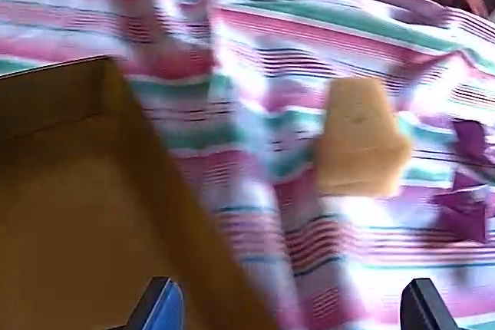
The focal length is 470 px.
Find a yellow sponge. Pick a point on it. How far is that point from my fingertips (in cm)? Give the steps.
Where the fingertips would meet: at (289, 283), depth: about 13.1 cm
Yellow sponge: at (362, 153), depth: about 27.5 cm
Ahead = object depth - fingertip depth = 27.5 - 13.1 = 14.4 cm
Right of the fingertips: about 4.3 cm
Down from the fingertips: about -3.9 cm
Total distance = sqrt(ahead^2 + right^2 + down^2) = sqrt(14.4^2 + 4.3^2 + (-3.9)^2) = 15.5 cm
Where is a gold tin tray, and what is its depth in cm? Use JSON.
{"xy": [13, 212], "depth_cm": 23.9}
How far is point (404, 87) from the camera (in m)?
0.422
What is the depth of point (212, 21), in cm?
37.2
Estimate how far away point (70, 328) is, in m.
0.213
